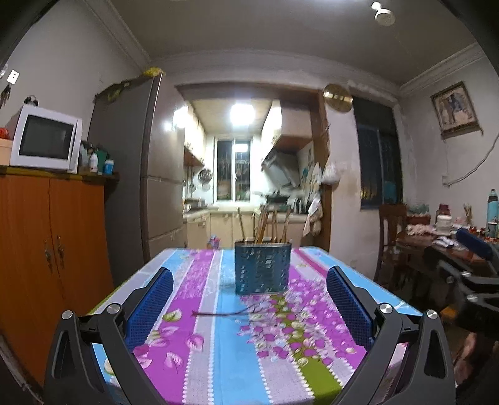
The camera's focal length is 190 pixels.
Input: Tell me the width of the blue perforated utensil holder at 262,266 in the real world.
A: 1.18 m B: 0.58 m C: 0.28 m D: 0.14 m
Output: D
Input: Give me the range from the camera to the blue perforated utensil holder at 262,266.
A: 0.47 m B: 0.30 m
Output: A
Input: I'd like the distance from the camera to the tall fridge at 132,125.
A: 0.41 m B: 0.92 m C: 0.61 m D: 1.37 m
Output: B
